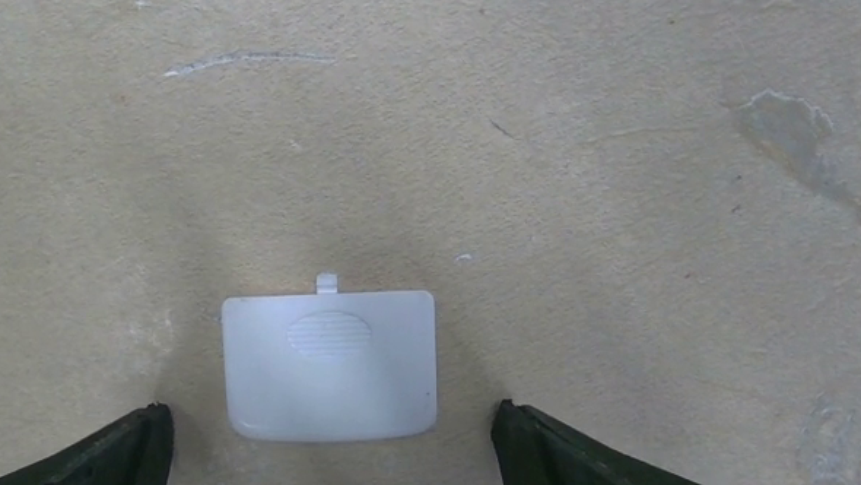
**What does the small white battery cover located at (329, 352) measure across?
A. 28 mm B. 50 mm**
B.

